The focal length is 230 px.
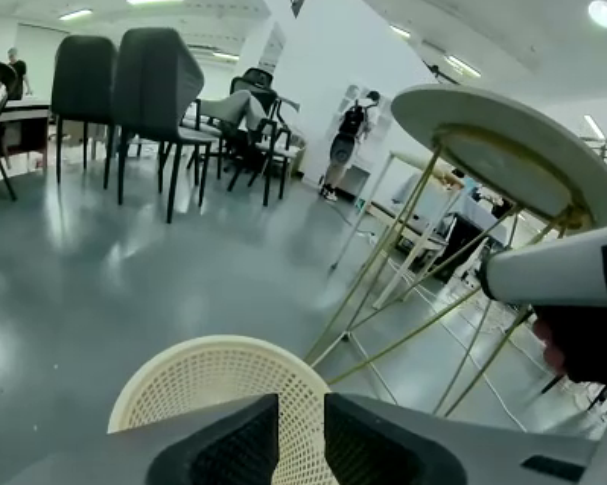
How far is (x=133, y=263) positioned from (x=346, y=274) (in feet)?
3.620

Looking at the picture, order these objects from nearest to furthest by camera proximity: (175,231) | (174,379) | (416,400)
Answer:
(174,379)
(416,400)
(175,231)

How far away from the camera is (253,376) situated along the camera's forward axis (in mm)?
329

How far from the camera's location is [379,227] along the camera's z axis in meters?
3.110

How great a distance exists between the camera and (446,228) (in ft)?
5.416

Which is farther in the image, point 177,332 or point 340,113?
point 340,113

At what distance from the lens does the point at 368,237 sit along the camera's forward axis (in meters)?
2.370

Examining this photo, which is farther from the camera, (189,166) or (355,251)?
(189,166)

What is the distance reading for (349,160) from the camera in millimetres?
3425

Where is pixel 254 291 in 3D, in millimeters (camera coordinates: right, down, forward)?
(-196, 193, 898)

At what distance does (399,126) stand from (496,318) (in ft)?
11.511

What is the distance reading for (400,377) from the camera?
750mm

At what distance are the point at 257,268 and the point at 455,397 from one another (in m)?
1.054

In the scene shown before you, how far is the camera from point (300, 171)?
453.1cm

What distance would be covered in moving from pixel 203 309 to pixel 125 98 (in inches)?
38.70

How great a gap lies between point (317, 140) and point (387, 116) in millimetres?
1333

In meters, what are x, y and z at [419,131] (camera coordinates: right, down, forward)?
(0.235, -0.234, 0.439)

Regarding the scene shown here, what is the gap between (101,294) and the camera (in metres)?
0.582

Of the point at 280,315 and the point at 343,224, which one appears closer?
the point at 280,315

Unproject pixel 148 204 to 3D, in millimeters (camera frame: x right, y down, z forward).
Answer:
(-901, -249, 1216)

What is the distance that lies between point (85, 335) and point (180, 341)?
0.271 metres

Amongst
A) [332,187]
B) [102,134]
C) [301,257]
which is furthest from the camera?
[332,187]

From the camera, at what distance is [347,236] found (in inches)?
84.09
